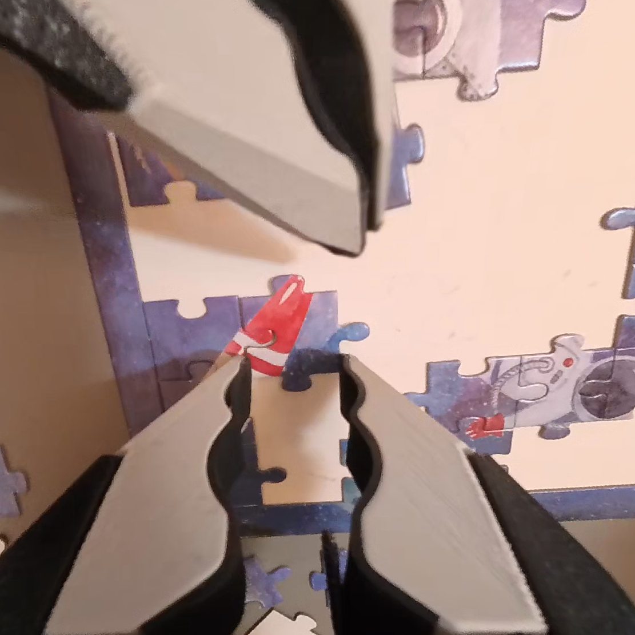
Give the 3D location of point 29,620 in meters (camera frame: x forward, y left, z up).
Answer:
(0.055, 0.040, -0.042)

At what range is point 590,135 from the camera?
0.486 ft

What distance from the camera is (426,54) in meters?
0.142

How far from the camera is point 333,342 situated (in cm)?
15.7

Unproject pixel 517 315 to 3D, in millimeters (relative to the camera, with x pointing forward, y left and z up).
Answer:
(158, -66, -2)

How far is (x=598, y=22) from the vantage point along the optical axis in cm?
14.2

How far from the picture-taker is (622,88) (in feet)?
0.479

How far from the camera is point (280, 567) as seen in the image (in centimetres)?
17.4

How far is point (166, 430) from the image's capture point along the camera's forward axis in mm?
96

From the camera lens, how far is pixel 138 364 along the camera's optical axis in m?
0.156

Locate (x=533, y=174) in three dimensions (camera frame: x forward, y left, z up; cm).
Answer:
(14.9, -6.3, 3.9)

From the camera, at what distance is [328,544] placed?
0.170 metres
